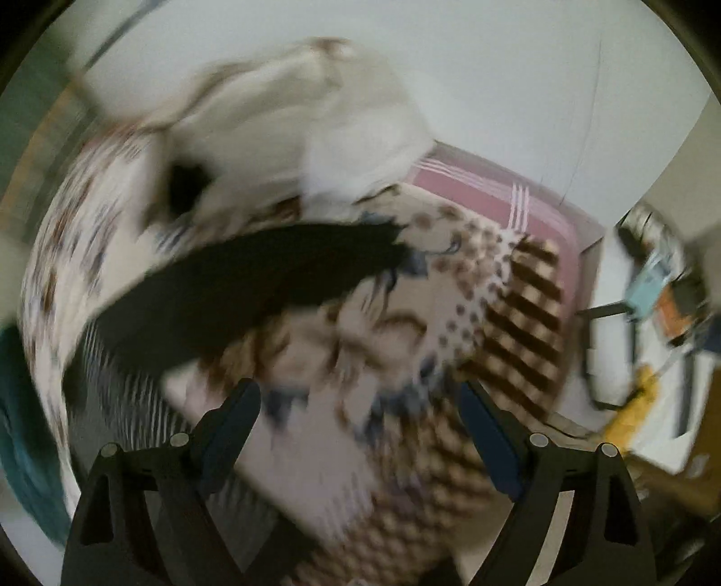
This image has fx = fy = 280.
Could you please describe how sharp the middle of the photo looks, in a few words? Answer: Blurry, with motion blur
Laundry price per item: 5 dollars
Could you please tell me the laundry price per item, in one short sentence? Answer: The laundry price is 5 dollars per item.
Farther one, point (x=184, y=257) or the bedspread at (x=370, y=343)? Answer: point (x=184, y=257)
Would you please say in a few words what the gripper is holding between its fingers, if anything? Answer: Nothing, it appears empty
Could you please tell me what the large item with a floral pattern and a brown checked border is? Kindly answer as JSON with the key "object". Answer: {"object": "bedspread"}
